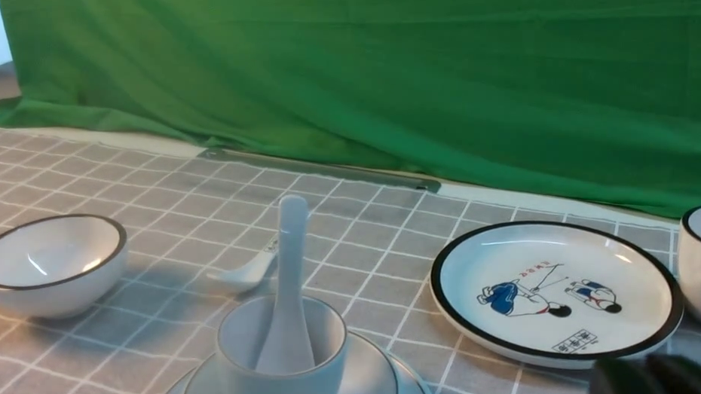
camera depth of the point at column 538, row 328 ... 0.498 m.
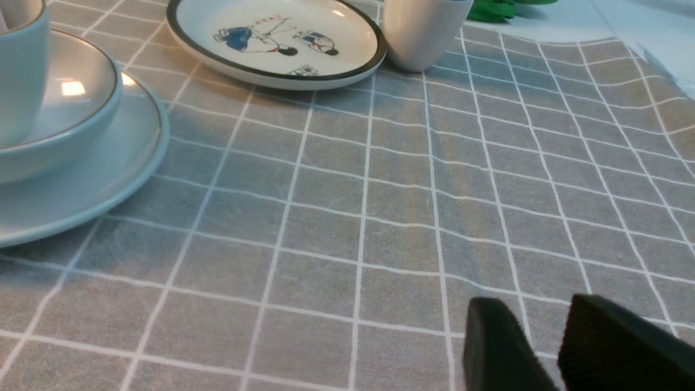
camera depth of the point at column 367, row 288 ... 0.272 m.
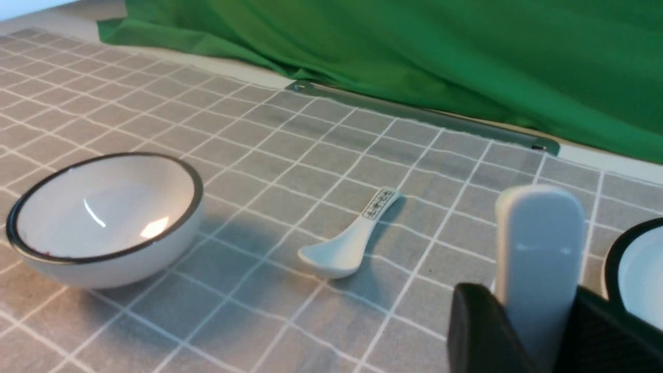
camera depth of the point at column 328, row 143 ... 0.443 m.
